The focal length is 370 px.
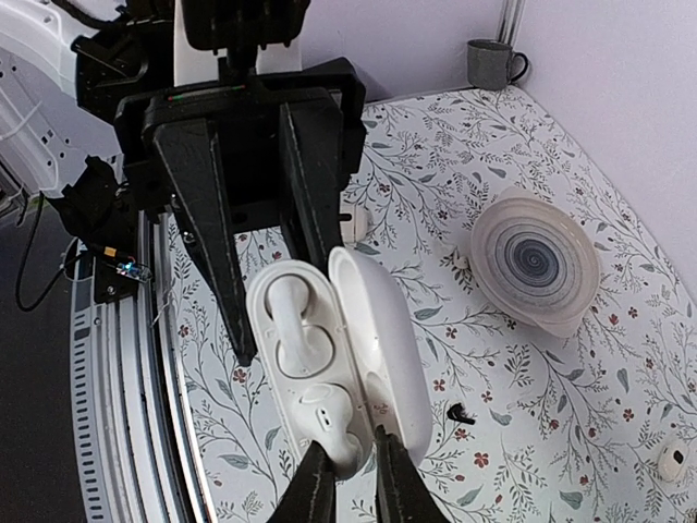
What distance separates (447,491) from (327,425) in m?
0.313

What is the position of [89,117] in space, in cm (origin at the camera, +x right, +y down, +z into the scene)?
(-45.6, -24.9, 50.9)

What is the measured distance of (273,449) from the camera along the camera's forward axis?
0.339 meters

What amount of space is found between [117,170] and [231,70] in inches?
23.07

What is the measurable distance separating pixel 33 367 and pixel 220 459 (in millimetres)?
315

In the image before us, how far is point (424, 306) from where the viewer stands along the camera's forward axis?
41.9 centimetres

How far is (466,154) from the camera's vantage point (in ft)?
1.809

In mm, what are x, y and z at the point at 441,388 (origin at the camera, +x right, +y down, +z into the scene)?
(97, 136, 369)

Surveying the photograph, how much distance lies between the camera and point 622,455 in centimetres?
30.7

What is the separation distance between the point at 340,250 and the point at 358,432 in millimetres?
47

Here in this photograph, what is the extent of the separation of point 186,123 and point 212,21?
37 mm

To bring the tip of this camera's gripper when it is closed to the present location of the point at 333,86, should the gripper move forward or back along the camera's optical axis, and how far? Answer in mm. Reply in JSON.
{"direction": "forward", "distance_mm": 48}

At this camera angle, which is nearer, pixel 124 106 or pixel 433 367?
pixel 124 106

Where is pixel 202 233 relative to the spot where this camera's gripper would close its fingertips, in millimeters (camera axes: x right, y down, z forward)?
(-44, -60, 8)

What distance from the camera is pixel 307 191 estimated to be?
11.1 cm

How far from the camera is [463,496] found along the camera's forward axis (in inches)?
12.09

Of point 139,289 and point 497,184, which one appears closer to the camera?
point 139,289

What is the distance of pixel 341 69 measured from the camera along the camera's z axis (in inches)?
21.73

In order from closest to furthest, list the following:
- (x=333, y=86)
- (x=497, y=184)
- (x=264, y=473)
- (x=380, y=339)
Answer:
1. (x=380, y=339)
2. (x=333, y=86)
3. (x=264, y=473)
4. (x=497, y=184)

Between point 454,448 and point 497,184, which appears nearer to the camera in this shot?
point 454,448

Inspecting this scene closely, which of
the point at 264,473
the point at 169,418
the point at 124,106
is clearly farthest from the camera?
the point at 169,418

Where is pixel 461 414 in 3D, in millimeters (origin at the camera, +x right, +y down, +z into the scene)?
(116, 161, 353)

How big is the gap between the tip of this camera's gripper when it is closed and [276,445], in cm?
29.3

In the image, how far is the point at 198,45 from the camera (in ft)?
0.291

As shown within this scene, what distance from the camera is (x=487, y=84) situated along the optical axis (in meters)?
0.647

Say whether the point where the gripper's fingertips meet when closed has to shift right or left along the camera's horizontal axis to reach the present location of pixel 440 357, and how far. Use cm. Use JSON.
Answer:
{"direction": "right", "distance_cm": 9.7}

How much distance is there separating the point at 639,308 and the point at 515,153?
12.39 inches
